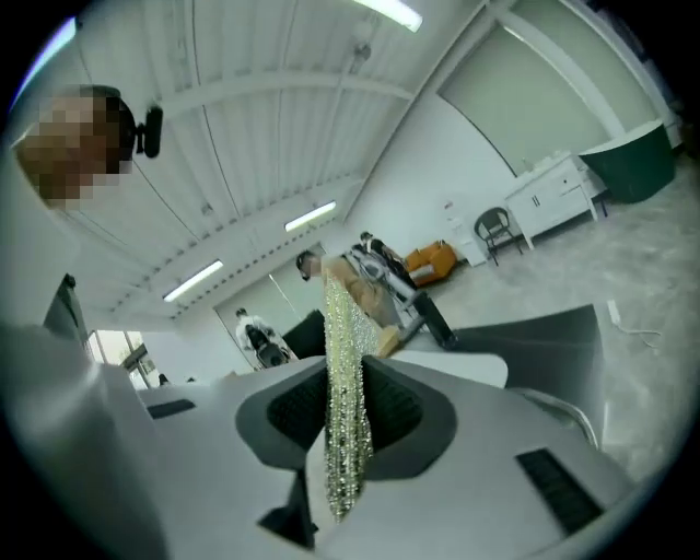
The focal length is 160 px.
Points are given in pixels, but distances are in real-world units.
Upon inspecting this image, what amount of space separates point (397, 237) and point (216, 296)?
15.907 ft

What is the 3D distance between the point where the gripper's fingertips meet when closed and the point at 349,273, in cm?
113.1

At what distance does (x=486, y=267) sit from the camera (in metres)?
2.14

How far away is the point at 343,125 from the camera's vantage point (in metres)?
1.93

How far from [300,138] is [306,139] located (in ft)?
0.37

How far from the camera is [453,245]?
290.2 centimetres

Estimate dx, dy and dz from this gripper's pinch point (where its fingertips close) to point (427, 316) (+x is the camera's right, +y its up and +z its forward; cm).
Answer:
(23.0, -6.4, 33.8)

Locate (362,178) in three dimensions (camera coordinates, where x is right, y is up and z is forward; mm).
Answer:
(281, 2236, 3437)

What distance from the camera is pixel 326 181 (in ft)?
9.97

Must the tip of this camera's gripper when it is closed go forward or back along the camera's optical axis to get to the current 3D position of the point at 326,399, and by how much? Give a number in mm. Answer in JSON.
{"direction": "back", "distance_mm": 23}

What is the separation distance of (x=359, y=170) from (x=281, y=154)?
2.08 m

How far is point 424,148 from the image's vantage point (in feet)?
7.51

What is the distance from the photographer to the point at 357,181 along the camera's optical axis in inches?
132.92

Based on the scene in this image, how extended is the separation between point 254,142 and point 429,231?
130.02 inches

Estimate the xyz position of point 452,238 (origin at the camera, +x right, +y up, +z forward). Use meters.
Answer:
(1.979, 0.725, 2.851)

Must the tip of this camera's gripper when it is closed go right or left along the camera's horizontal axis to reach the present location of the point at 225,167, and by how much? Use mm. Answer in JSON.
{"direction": "left", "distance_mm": 1429}

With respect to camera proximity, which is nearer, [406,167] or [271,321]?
[406,167]

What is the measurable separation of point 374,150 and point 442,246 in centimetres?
238.4

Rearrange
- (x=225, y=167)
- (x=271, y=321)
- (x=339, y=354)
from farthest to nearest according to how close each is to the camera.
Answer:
(x=271, y=321) → (x=225, y=167) → (x=339, y=354)

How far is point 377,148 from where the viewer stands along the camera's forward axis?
9.077 ft

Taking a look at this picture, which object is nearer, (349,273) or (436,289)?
(349,273)

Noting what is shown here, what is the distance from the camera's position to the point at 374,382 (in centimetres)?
8.3

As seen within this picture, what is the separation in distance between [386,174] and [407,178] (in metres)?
0.51

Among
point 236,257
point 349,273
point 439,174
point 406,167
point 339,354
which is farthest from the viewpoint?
point 236,257

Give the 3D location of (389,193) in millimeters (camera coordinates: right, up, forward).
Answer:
(879, 1849, 3364)

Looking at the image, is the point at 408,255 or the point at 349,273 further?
the point at 408,255

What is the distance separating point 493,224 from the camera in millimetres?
2000
